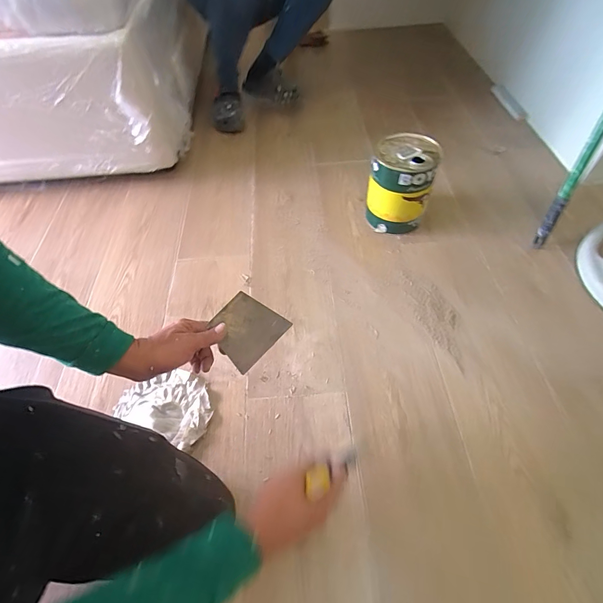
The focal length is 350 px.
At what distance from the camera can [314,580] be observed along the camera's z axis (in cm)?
55.2

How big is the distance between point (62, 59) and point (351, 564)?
4.010 feet

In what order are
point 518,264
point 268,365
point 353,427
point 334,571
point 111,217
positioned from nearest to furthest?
point 334,571
point 353,427
point 268,365
point 518,264
point 111,217

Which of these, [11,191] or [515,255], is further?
[11,191]

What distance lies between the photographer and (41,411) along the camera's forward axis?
43.2 cm

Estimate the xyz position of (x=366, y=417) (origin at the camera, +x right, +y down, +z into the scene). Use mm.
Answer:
(125, 223, 682)

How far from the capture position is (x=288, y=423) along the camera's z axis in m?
0.688

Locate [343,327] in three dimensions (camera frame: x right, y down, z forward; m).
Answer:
(0.095, 0.060, 0.806)

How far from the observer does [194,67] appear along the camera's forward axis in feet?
4.298

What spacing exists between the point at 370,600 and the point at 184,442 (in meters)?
0.393

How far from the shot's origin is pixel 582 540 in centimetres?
56.0

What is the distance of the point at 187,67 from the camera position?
4.255 feet

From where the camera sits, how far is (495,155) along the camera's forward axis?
3.782 feet

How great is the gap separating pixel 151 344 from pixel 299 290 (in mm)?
459

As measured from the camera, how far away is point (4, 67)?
836 millimetres

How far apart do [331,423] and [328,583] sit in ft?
0.793

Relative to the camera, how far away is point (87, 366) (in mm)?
439

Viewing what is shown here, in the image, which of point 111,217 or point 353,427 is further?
point 111,217

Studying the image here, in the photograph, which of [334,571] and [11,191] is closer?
[334,571]

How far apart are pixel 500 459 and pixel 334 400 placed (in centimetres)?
31.0

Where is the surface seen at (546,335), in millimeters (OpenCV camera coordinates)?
(534, 75, 771)

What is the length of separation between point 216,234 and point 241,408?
536 mm

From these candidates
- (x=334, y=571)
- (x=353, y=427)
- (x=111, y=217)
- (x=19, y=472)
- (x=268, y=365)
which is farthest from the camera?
(x=111, y=217)
